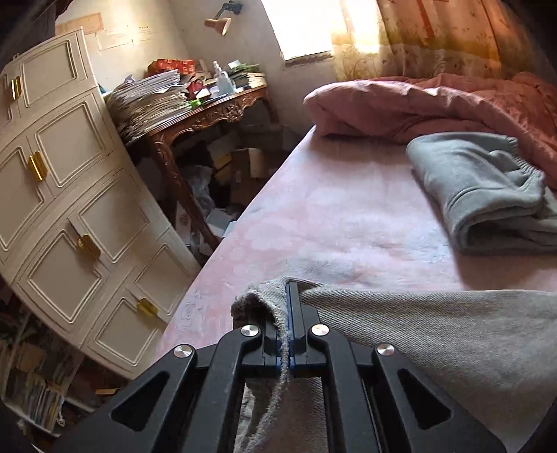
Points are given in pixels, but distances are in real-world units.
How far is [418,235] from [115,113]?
0.916 meters

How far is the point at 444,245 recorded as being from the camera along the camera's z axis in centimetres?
20.4

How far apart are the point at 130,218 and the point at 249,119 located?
2.679 feet

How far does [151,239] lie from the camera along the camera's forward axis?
0.724m

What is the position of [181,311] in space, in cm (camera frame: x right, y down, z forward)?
(-13.0, 10.6, 25.5)

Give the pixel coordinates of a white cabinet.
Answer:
(70, 192)

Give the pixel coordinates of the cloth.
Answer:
(434, 330)

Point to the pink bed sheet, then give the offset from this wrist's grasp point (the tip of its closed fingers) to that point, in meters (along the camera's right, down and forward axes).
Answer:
(331, 216), offset (0.081, -0.059, 0.182)

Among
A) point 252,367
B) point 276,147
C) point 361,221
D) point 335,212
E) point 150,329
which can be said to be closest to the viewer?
point 252,367

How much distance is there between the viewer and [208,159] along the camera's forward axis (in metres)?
1.147

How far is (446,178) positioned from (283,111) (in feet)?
4.140

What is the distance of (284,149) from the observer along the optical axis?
965 mm

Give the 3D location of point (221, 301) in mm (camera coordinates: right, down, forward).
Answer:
(-69, 84, 248)

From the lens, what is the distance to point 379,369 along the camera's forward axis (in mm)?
56

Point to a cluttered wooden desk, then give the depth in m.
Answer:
(208, 111), 0.748 m

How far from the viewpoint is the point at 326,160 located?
0.467 m

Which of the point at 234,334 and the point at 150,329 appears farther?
the point at 150,329

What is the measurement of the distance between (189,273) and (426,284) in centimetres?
90.9

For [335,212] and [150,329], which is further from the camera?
[150,329]

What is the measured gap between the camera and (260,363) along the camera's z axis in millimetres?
67

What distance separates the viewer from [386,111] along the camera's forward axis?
38.9 cm
